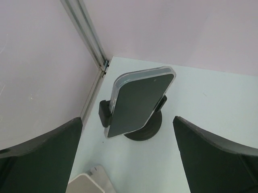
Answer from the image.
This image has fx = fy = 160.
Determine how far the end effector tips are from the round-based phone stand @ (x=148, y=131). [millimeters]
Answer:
234 mm.
